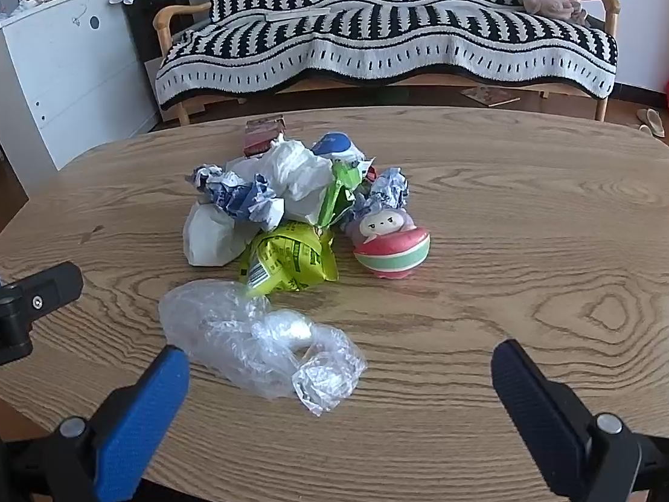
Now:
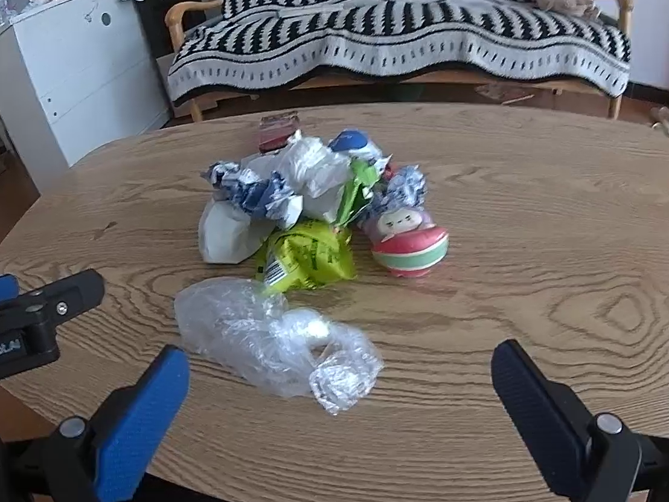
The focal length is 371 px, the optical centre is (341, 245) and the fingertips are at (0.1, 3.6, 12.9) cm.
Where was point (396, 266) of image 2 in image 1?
[379, 268]
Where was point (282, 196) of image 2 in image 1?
[265, 198]
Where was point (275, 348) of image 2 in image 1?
[258, 349]
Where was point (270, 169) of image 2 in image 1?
[254, 172]
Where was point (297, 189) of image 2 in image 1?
[280, 192]
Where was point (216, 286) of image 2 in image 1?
[200, 288]
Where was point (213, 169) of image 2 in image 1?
[197, 172]
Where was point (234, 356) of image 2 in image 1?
[218, 358]
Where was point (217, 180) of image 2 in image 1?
[201, 183]
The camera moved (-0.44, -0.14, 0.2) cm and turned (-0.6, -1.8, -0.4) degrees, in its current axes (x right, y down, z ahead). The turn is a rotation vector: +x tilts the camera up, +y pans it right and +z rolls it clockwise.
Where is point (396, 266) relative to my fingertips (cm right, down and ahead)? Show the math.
In image 1: (379, 268)
Lens distortion: small
Without the rotation = (379, 268) rotated by (0.6, 1.8, 0.4) degrees = (391, 264)
Parallax in x = 391 - 396 = -5 px, too small to triangulate
Depth by eye ≈ 27.7 cm
Right of the camera = (x - centre x) · depth / focal length = (396 - 341) · 27.7 / 371 = 4.1 cm
Down from the camera = (y - centre y) · depth / focal length = (266 - 245) · 27.7 / 371 = 1.6 cm
Offset = (right, down, depth) - fingertips = (4.1, 1.6, 27.7) - (0.1, 3.6, 12.9) = (4.0, -2.0, 14.8) cm
Would the fingertips close on that exact spot? no
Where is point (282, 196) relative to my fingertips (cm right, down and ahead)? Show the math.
In image 1: (265, 198)
Lens distortion: small
Without the rotation = (265, 198) rotated by (0.6, 1.8, 0.4) degrees = (277, 194)
Parallax in x = 277 - 282 = -5 px, too small to triangulate
Depth by eye ≈ 27.3 cm
Right of the camera = (x - centre x) · depth / focal length = (282 - 341) · 27.3 / 371 = -4.3 cm
Down from the camera = (y - centre y) · depth / focal length = (196 - 245) · 27.3 / 371 = -3.6 cm
Offset = (right, down, depth) - fingertips = (-4.3, -3.6, 27.3) - (0.1, 3.6, 12.9) = (-4.4, -7.2, 14.4) cm
Would the fingertips close on that exact spot? no
